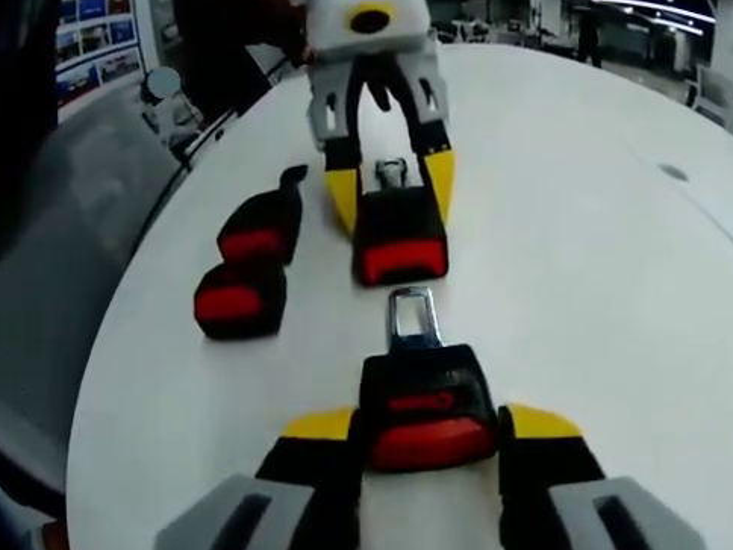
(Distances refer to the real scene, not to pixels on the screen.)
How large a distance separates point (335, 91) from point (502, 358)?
19.0 centimetres

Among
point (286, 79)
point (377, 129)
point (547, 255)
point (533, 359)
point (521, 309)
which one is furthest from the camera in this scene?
point (286, 79)

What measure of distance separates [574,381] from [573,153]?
0.263m

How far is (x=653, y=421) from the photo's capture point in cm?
9.0

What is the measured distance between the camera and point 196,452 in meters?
0.127

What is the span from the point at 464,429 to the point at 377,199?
0.146 meters

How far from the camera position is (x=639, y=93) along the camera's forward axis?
1.654 feet

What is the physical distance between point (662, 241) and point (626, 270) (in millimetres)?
62

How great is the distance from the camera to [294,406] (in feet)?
0.456

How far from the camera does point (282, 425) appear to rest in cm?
13.3

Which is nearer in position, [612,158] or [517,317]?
[517,317]

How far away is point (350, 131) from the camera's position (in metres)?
0.194

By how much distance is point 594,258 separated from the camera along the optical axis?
166 millimetres

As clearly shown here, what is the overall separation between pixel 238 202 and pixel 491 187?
23.4cm

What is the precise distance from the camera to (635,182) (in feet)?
0.720

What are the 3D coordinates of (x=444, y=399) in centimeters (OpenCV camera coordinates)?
(2.6, 4.4, 10.4)

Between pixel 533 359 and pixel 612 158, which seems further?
pixel 612 158

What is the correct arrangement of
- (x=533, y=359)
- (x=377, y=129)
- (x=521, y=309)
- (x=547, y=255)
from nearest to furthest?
1. (x=533, y=359)
2. (x=521, y=309)
3. (x=547, y=255)
4. (x=377, y=129)

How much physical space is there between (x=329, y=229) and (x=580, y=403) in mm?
192

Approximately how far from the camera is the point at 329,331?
0.167 m

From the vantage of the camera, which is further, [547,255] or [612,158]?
[612,158]

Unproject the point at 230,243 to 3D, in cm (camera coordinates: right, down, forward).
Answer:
(-8.7, -2.0, 19.1)

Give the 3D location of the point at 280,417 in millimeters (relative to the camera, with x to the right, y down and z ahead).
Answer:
(-42, 66, 136)
